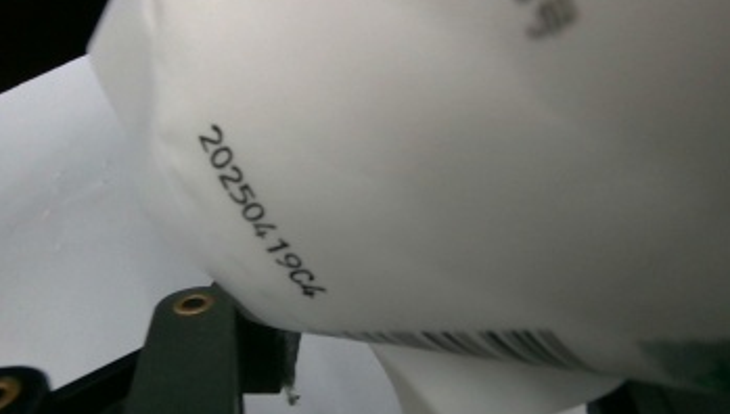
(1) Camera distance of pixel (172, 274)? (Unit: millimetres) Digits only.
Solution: 168
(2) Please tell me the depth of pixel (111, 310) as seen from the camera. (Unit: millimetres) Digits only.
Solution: 162
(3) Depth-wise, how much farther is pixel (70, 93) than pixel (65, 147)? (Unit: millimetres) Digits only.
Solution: 40
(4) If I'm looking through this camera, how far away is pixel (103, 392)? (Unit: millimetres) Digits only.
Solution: 72
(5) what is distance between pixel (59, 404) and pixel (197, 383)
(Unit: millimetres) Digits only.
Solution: 24
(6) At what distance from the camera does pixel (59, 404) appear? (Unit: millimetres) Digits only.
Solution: 68
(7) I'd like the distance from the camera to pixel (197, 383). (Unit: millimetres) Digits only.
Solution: 63
